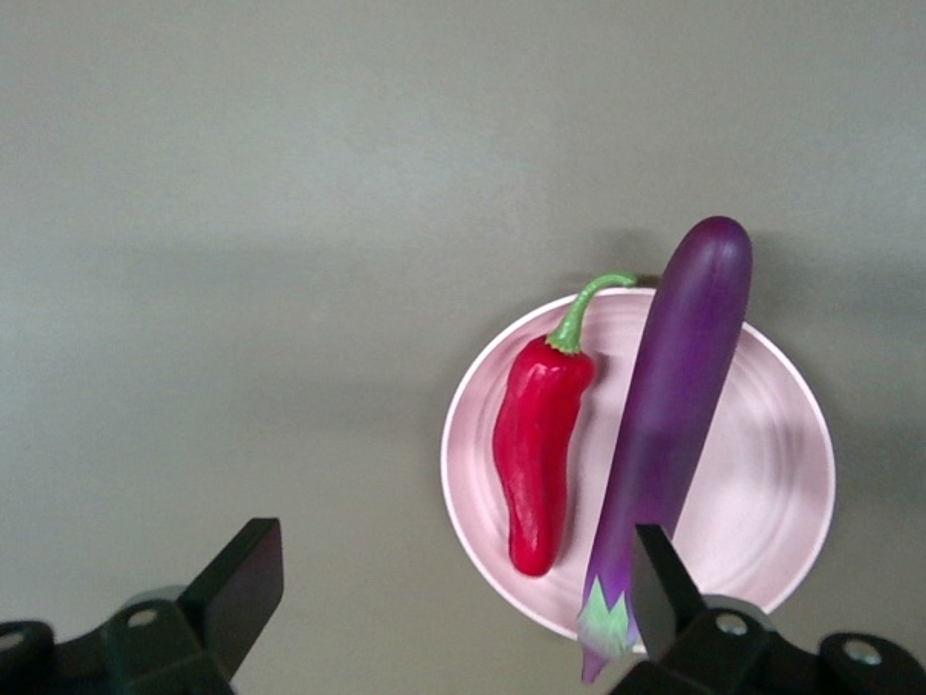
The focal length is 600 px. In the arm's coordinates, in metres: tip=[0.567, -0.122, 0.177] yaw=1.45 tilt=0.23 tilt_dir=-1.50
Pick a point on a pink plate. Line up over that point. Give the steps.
Pink plate: pixel (764, 466)
Spot straight below the gripper: (535, 424)
Offset right in the image ≈ 0.115 m
Offset up in the image ≈ -0.029 m
Image right, in the arm's axes = (cos(yaw), sin(yaw)) = (cos(1.45), sin(1.45)) = (0.121, 0.993)
Image up, in the arm's axes = (-sin(yaw), cos(yaw)) = (-0.993, 0.121)
Move = offset right · image right + offset up · image up = 0.115 · (0.121, 0.993) + (-0.029) · (-0.993, 0.121) = (0.043, 0.111) m
New position = tip + move = (0.567, -0.122) + (0.043, 0.111) = (0.610, -0.011) m
Distance to move = √(0.043² + 0.111²) = 0.119 m
Lined up before moving (within 0.02 m)? 0.119 ≥ 0.02, so no
